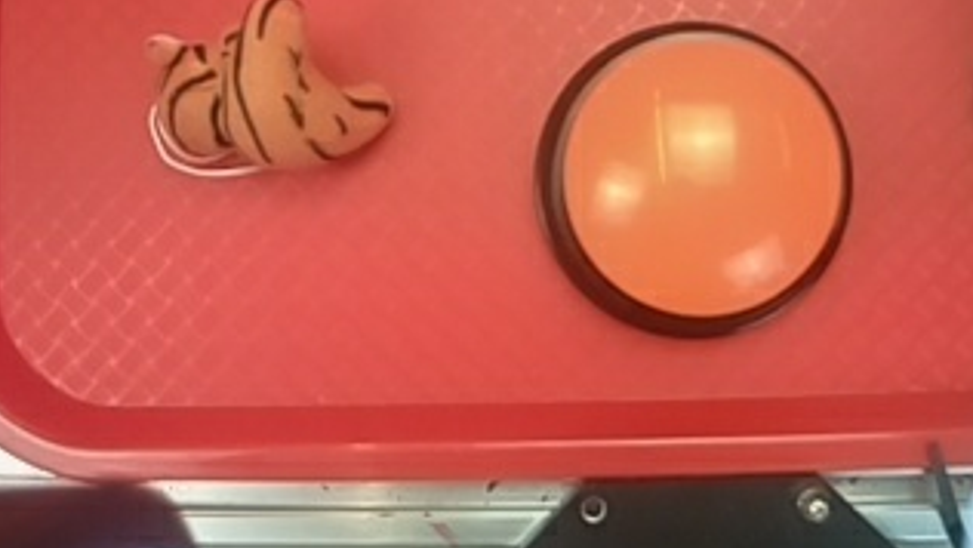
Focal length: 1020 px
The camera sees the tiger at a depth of 24.9 cm.
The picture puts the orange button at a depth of 25.8 cm.
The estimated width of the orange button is 8.2 cm.
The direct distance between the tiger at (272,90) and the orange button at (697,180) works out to 10.8 cm.
